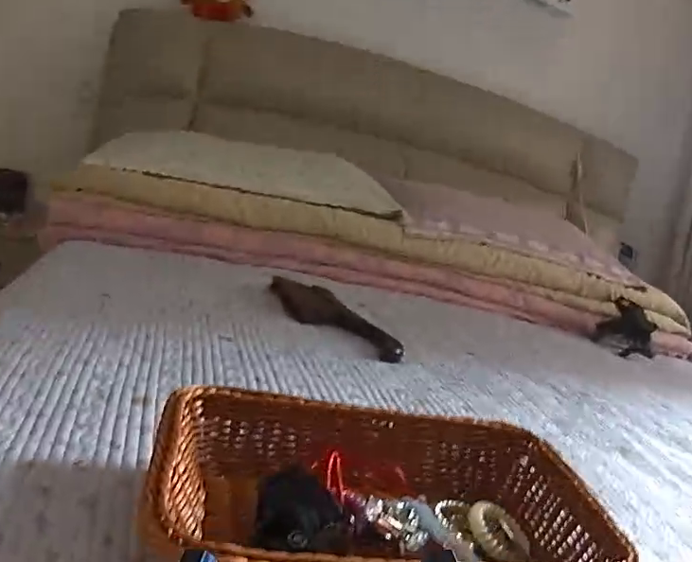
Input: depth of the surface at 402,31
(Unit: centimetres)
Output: 190.4 centimetres
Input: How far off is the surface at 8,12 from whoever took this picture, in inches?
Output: 61.9 inches
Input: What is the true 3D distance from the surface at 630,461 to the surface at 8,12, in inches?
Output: 81.5 inches
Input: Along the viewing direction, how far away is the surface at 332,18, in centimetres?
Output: 184.2 centimetres
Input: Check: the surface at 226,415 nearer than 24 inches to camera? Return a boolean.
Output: true
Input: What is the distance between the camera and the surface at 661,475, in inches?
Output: 24.0 inches
